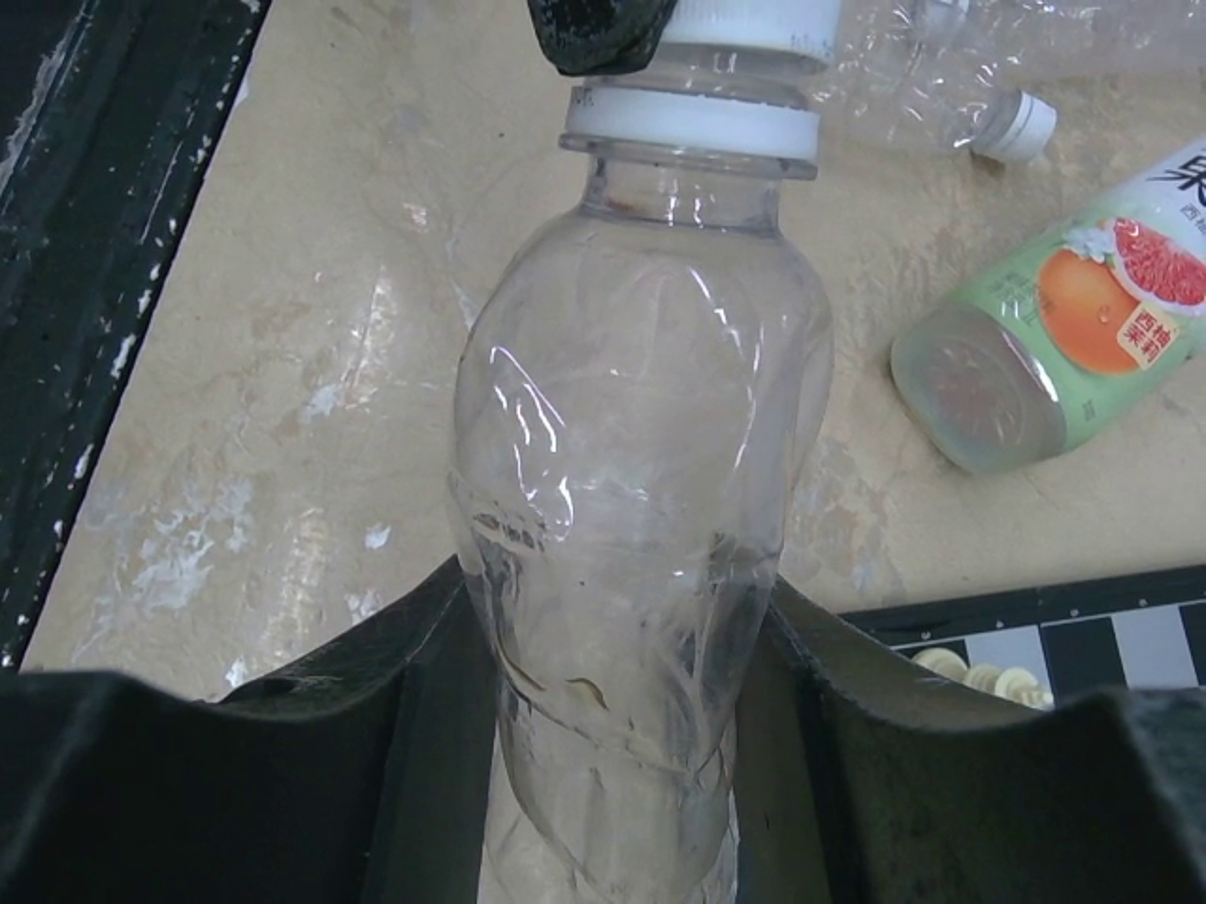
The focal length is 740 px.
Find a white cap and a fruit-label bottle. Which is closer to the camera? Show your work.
White cap: at (1018, 123), depth ≈ 34.8 cm
Fruit-label bottle: at (1065, 328), depth ≈ 26.9 cm
Comparison: 26.9 < 34.8
Closer: fruit-label bottle
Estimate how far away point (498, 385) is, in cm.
9.0
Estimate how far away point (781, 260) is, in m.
0.088
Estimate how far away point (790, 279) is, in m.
0.089
